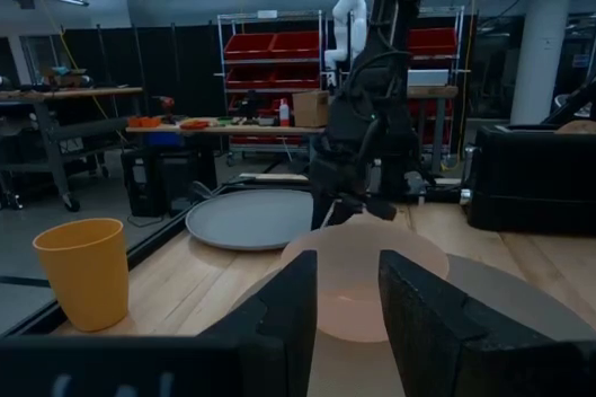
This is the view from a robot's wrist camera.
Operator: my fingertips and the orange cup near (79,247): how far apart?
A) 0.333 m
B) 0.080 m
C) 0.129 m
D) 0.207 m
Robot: A
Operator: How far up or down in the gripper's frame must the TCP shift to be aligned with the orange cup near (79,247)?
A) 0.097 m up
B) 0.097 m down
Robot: B
